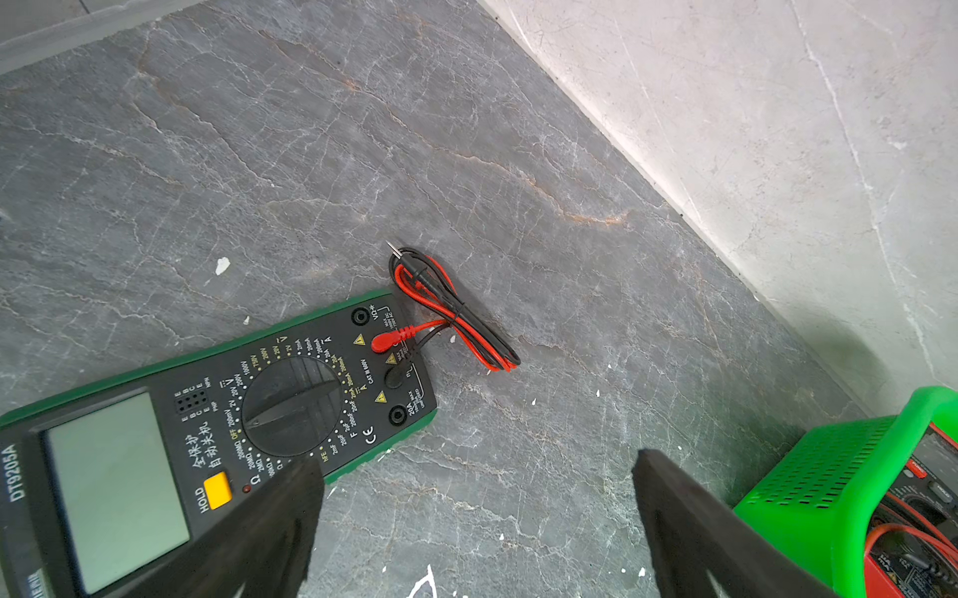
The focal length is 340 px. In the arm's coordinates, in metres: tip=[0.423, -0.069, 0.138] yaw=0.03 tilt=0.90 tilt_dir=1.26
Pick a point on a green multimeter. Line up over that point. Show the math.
Green multimeter: pixel (218, 429)
Where the gripper would land: (400, 446)
Error right in the picture ≈ -0.088 m
Error up in the picture ≈ 0.010 m
Picture right, in the arm's axes = (cos(yaw), sin(yaw)) = (cos(0.03), sin(0.03)) = (1.000, 0.030)
Picture up, in the arm's axes = (-sin(yaw), cos(yaw)) = (-0.030, 1.000)
Move = error right × picture right + error up × picture up = -0.088 × (1.000, 0.030) + 0.010 × (-0.030, 1.000) = (-0.088, 0.007) m
Target = tip + move = (0.423, -0.069) + (-0.088, 0.007) = (0.335, -0.062) m
Length of the move = √((-0.088)² + 0.007²) = 0.088 m
Already lined up (within 0.02 m)? 0.088 ≥ 0.02, so no
